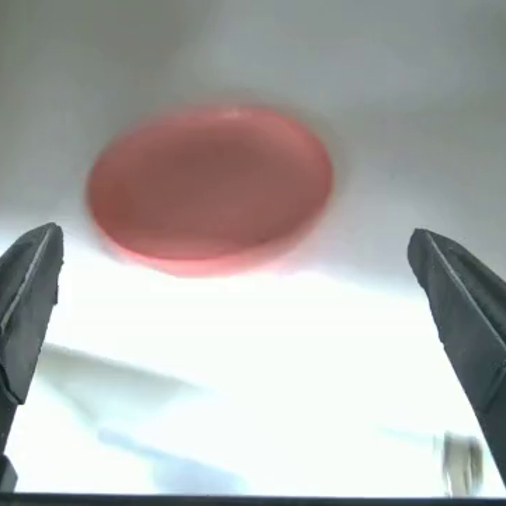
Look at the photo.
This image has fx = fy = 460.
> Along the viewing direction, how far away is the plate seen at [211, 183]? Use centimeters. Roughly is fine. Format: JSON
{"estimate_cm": 37}
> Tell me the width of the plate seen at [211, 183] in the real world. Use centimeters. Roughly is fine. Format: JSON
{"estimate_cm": 19}
